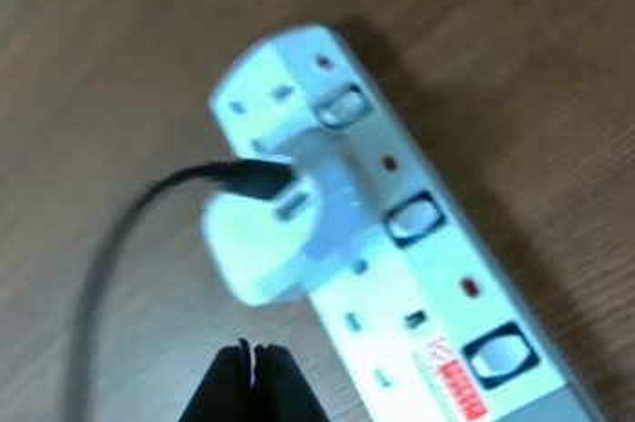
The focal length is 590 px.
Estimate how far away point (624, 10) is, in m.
0.201
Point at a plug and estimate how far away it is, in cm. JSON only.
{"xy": [266, 230], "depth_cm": 21.2}
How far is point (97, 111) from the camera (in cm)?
38.0
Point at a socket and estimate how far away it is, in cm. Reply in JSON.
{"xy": [444, 288], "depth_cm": 20.7}
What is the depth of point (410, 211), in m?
0.219
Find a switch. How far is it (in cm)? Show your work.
Pixel: (408, 217)
Edge pixels: (390, 233), (437, 204)
Apparent span = sqrt((437 - 390)**2 + (233 - 204)**2) = 55 px
Real span ~ 2.0 cm
Depth = focal length * real span / apparent span = 590 * 2.0 / 55 = 21.5 cm
